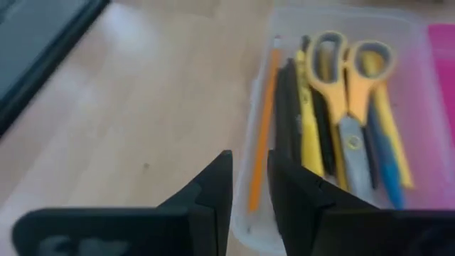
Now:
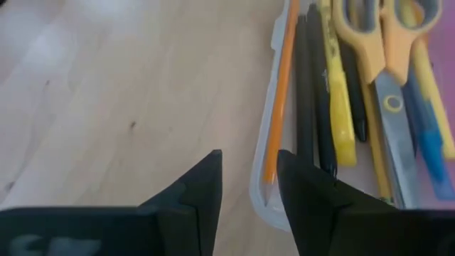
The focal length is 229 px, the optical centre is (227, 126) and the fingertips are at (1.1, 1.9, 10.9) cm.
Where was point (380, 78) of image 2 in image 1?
[343, 120]
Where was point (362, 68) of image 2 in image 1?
[330, 113]
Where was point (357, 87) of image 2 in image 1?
[327, 130]
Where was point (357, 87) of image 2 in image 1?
[327, 130]
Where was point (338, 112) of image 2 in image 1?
[308, 150]
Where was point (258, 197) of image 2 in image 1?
[241, 227]
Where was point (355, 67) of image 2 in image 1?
[325, 113]
